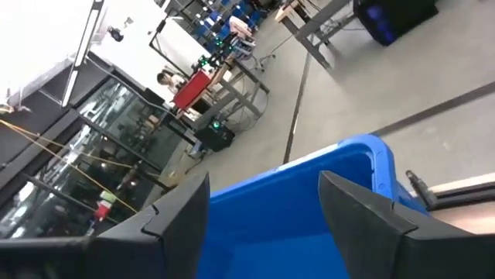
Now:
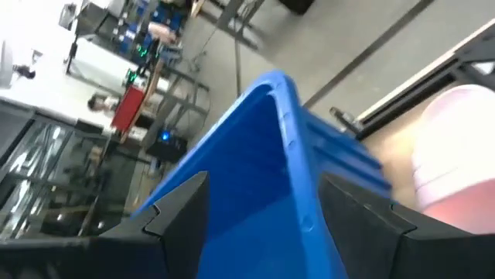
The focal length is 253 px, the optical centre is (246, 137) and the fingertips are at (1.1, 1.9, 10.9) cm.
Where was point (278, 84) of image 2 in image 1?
[378, 152]
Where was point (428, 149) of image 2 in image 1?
out of view
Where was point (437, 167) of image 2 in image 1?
out of view
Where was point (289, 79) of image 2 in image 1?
[390, 151]
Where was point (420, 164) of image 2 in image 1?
out of view
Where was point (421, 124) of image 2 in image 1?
out of view
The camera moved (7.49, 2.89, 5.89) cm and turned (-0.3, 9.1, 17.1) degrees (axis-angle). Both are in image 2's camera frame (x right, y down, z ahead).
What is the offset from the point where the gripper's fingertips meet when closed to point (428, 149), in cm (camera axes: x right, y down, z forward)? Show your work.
In image 1: out of view, so can't triangulate
Depth by eye ~ 26.3 cm
Right of the camera ~ 19.2 cm
Down from the camera ~ 1.2 cm
Offset = (right, down, depth) - fingertips = (19.2, 1.2, 26.3) - (1.1, 1.9, 10.9) = (18.1, -0.7, 15.4) cm
Is that point where the fingertips would close? no
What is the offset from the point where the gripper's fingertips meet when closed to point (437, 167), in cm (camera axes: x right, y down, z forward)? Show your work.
In image 1: out of view, so can't triangulate
Depth by eye ~ 24.1 cm
Right of the camera ~ 18.5 cm
Down from the camera ~ 2.9 cm
Offset = (right, down, depth) - fingertips = (18.5, 2.9, 24.1) - (1.1, 1.9, 10.9) = (17.4, 1.0, 13.2) cm
Is that point where the fingertips would close? no
